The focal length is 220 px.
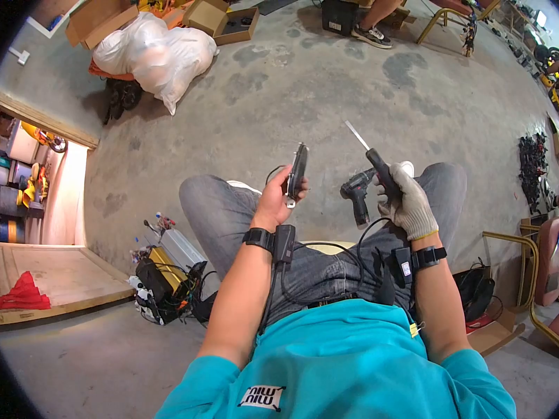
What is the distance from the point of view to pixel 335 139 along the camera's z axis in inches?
32.87

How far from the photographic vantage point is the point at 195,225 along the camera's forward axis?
42.3 cm

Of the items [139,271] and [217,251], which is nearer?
[217,251]

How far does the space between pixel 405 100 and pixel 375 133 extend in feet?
0.771

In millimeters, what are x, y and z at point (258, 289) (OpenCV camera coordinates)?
(-36, 130, 335)

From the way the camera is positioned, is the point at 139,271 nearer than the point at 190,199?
No

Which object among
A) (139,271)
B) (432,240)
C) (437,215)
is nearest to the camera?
(432,240)

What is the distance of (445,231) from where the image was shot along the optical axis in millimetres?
340

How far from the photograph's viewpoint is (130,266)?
3.067ft

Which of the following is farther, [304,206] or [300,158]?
[304,206]

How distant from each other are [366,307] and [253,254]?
0.676ft

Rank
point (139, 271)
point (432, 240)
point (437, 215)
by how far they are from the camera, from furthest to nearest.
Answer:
1. point (139, 271)
2. point (437, 215)
3. point (432, 240)

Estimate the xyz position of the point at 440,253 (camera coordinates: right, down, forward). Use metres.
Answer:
(0.289, 0.081, 0.302)

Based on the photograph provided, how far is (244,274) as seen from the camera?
33.6 cm

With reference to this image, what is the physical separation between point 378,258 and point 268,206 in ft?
0.794

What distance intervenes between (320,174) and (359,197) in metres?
0.182

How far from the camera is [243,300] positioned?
1.007ft

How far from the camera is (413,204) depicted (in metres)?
0.337

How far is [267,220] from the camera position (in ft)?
1.336

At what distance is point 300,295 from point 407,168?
0.676 metres

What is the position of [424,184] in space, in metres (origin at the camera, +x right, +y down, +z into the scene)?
(0.324, -0.057, 0.401)

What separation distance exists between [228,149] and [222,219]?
0.568m

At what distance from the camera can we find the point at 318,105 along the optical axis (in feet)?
2.767
